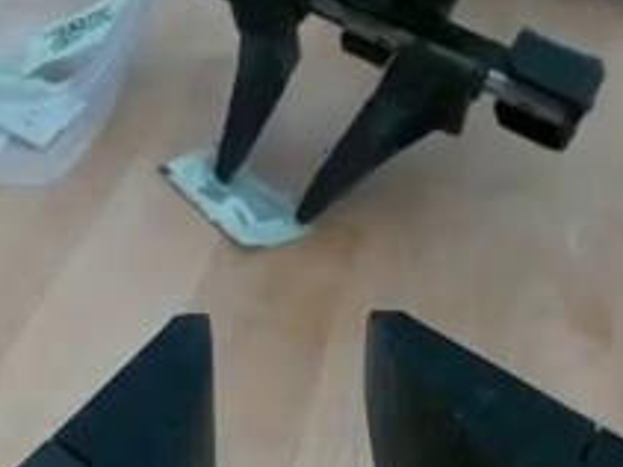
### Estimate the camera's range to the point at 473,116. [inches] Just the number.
17.3

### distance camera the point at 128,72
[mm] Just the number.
419

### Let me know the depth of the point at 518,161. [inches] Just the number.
16.4

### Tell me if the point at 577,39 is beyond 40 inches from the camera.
nope

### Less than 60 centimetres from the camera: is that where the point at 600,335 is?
yep

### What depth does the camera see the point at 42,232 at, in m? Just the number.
0.330

